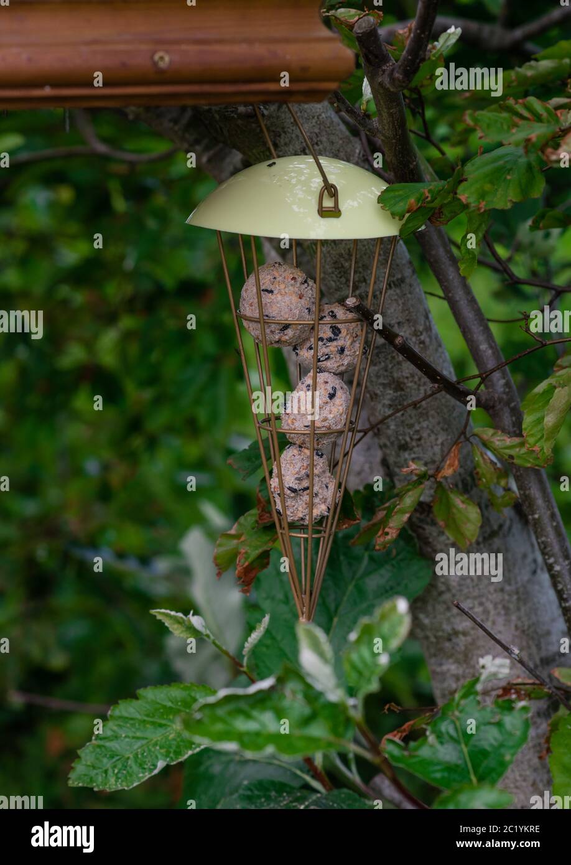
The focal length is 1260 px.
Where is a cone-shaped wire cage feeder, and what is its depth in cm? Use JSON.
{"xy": [318, 221], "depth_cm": 92.1}
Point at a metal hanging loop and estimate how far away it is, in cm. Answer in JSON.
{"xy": [316, 158], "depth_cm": 93.4}
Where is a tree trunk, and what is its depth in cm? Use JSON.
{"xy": [409, 430], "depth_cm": 112.3}
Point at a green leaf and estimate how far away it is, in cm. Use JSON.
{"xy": [338, 596], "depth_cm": 116.8}
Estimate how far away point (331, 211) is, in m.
0.923
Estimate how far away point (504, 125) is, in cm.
91.5
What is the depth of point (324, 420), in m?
0.977
